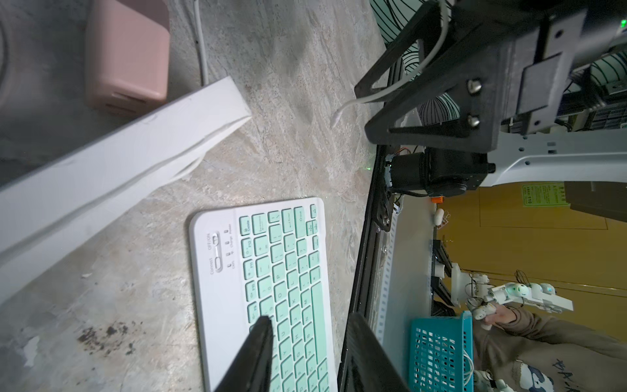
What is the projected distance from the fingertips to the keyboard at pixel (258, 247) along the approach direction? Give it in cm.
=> 9 centimeters
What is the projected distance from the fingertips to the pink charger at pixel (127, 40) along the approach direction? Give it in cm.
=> 6 centimeters
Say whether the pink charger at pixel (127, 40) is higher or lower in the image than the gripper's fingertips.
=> higher
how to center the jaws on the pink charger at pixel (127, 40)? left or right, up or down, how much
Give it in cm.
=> left 8 centimeters, up 10 centimeters
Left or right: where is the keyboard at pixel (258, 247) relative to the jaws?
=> left
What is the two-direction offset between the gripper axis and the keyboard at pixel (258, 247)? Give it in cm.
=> left 4 centimeters, down 3 centimeters
